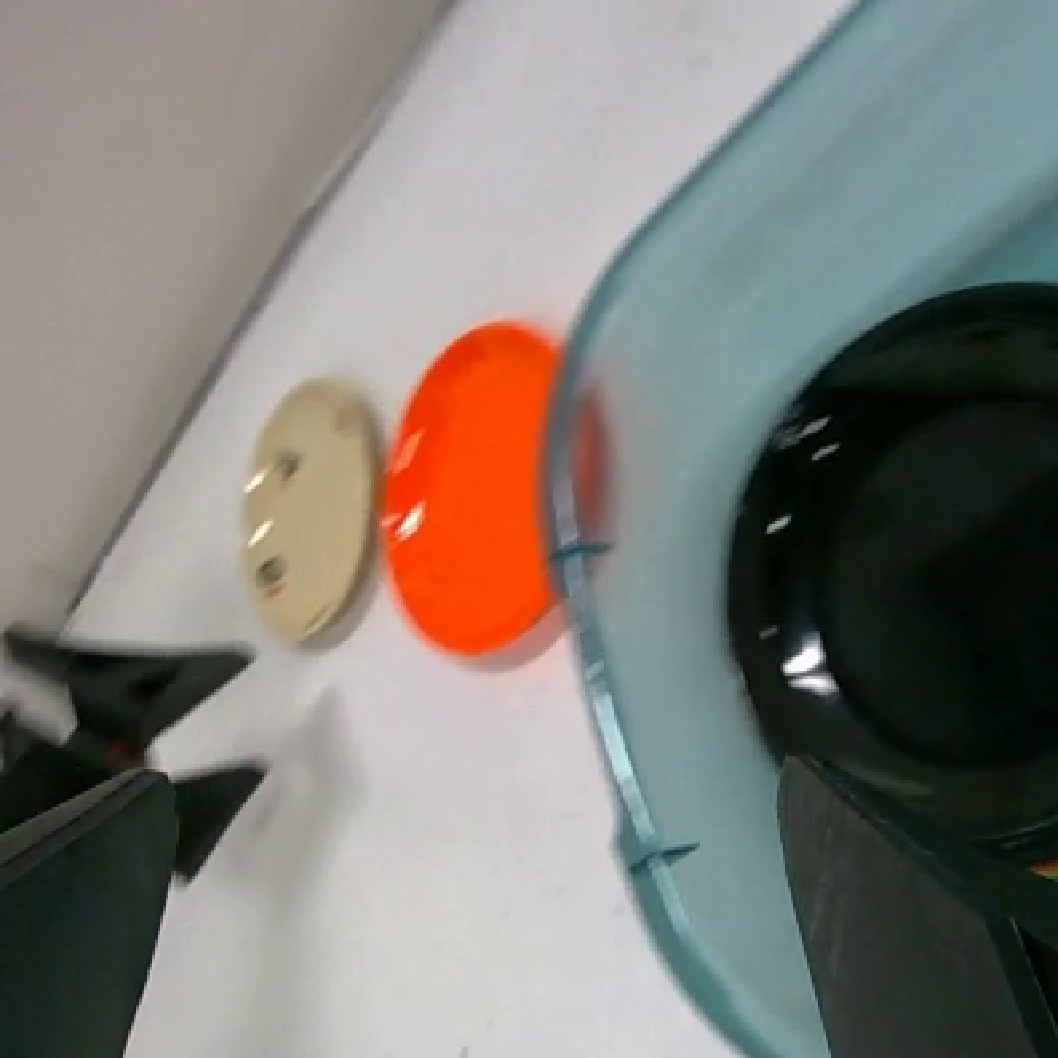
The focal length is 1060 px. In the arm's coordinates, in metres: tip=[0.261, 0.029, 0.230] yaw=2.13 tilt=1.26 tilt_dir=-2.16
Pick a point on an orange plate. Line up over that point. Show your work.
Orange plate: at (463, 519)
Spot straight below the gripper: (1047, 798)
Gap right in the image ≈ -0.270 m
Gap up in the image ≈ 0.141 m
Image right, in the arm's axes = (cos(yaw), sin(yaw)) = (cos(2.13), sin(2.13)) = (-0.531, 0.848)
Image up, in the arm's axes = (-sin(yaw), cos(yaw)) = (-0.848, -0.531)
Move = gap right · image right + gap up · image up = -0.270 · (-0.531, 0.848) + 0.141 · (-0.848, -0.531) = (0.024, -0.304) m
New position = tip + move = (0.261, 0.029) + (0.024, -0.304) = (0.285, -0.275) m
Length of the move = √(0.024² + (-0.304)²) = 0.305 m
Lined up to begin with (within 0.02 m)? 0.305 ≥ 0.02, so no
